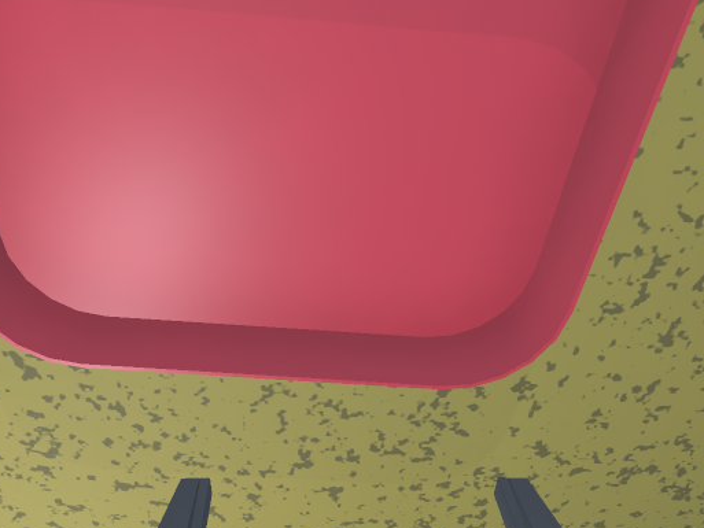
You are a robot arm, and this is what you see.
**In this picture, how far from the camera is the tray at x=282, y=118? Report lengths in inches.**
Looks like 9.5 in.

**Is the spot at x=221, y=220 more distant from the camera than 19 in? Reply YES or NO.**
NO.

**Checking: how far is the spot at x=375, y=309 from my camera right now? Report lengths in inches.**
Roughly 11.6 in.

